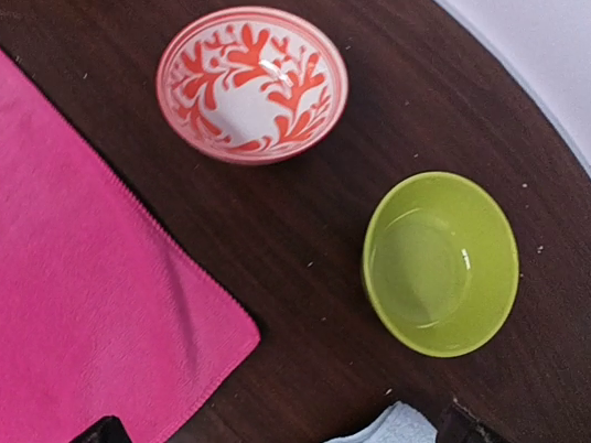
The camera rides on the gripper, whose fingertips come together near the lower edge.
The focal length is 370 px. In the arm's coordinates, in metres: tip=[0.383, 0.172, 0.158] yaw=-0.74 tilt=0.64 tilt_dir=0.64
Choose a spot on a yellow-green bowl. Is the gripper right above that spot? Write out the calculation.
Yellow-green bowl: pixel (440, 252)
Spot straight below the gripper: (255, 373)
Error right in the image ≈ 0.132 m
Error up in the image ≈ 0.078 m
Image right, in the arm's axes = (cos(yaw), sin(yaw)) = (cos(-0.74), sin(-0.74)) = (0.738, -0.674)
Image up, in the arm's axes = (-sin(yaw), cos(yaw)) = (0.674, 0.738)
Move = error right * image right + error up * image up = 0.132 * (0.738, -0.674) + 0.078 * (0.674, 0.738) = (0.150, -0.031) m
New position = tip + move = (0.383, 0.172) + (0.150, -0.031) = (0.533, 0.141) m
Distance to move = sqrt(0.150^2 + (-0.031)^2) = 0.153 m
Lined up (within 0.02 m)? 0.153 >= 0.02, so no
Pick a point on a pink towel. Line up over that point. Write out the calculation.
Pink towel: pixel (67, 315)
Spot straight below the gripper: (255, 373)
Error right in the image ≈ -0.129 m
Error up in the image ≈ 0.035 m
Image right, in the arm's axes = (cos(yaw), sin(yaw)) = (cos(-0.74), sin(-0.74)) = (0.738, -0.674)
Image up, in the arm's axes = (-sin(yaw), cos(yaw)) = (0.674, 0.738)
Move = error right * image right + error up * image up = -0.129 * (0.738, -0.674) + 0.035 * (0.674, 0.738) = (-0.072, 0.113) m
New position = tip + move = (0.383, 0.172) + (-0.072, 0.113) = (0.311, 0.285) m
Distance to move = sqrt((-0.072)^2 + 0.113^2) = 0.134 m
Lined up before moving (within 0.02 m)? 0.134 >= 0.02, so no
